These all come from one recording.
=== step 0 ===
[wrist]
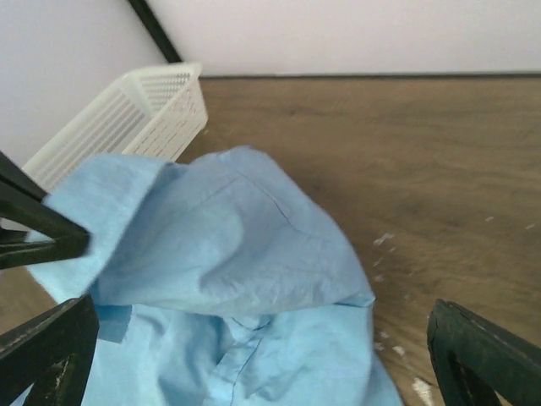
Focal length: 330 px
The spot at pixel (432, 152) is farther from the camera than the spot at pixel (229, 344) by 0.07m.
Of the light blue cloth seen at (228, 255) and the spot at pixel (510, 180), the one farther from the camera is the spot at pixel (510, 180).
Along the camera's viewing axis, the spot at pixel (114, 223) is 0.18m out.
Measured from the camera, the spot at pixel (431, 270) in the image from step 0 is 0.32m away.
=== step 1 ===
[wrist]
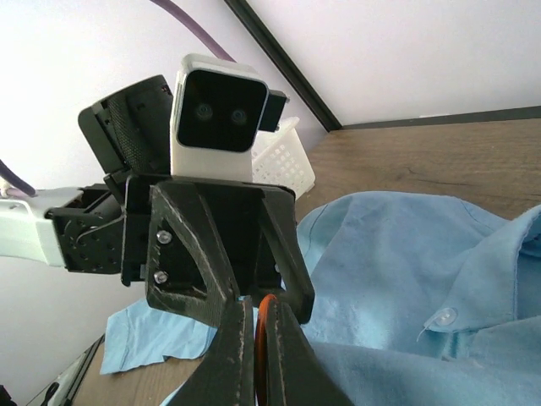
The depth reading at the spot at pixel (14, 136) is 0.67m.
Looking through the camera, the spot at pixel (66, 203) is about 0.27m away.
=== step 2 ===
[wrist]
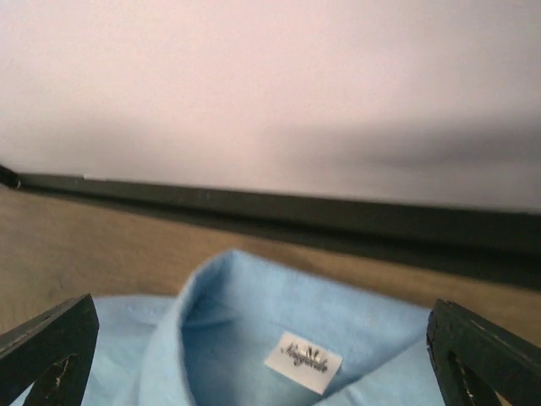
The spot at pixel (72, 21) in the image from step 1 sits 0.66m from the camera.
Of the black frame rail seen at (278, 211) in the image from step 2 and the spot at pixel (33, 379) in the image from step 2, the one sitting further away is the black frame rail seen at (278, 211) in the image from step 2.
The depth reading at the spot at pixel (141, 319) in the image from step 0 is 0.39m.
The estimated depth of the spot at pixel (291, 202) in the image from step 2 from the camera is 0.23m.
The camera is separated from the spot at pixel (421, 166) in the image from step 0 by 0.40m.
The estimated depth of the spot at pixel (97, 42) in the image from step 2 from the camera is 0.17m.
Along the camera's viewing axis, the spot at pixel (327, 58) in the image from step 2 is 0.12m out.
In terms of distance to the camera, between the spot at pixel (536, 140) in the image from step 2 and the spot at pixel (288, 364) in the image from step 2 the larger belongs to the spot at pixel (288, 364) in the image from step 2.
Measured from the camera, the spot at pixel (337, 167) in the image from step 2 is 0.19m away.
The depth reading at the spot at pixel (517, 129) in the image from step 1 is 0.30m.
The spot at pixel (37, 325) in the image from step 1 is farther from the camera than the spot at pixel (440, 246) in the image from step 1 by 0.50m.
